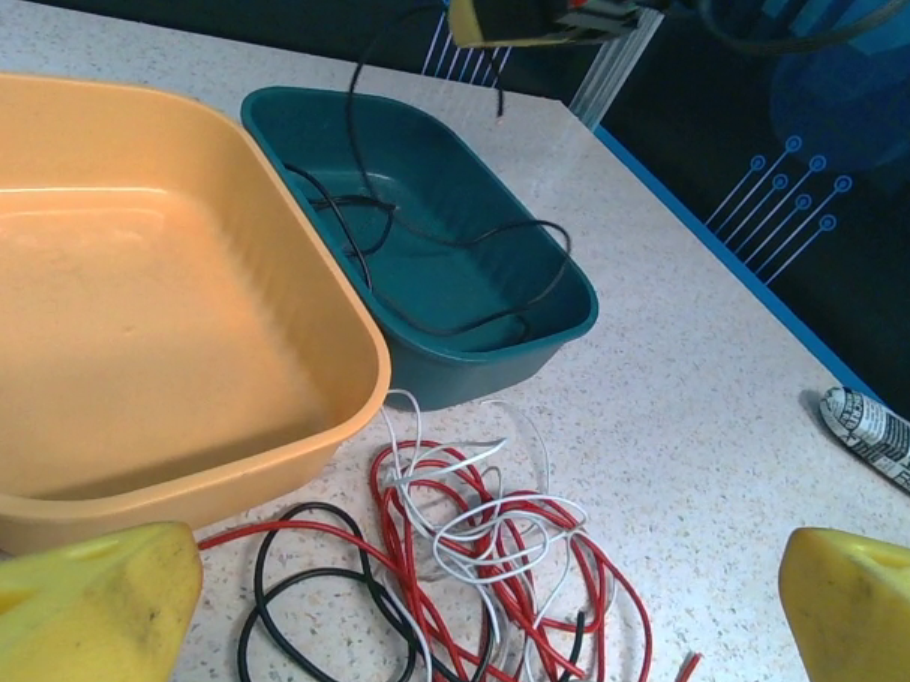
How far ahead of the fingertips, in the direction they point, is the teal bin at [431, 285]? 31.6 centimeters
Ignoring left-right and up-down, how far ahead of the fingers along the gripper's axis is the orange bin at [195, 358]? 18.5 centimeters
The teal bin at [431, 285] sideways from the fingers: how far? left: 4.1 centimeters
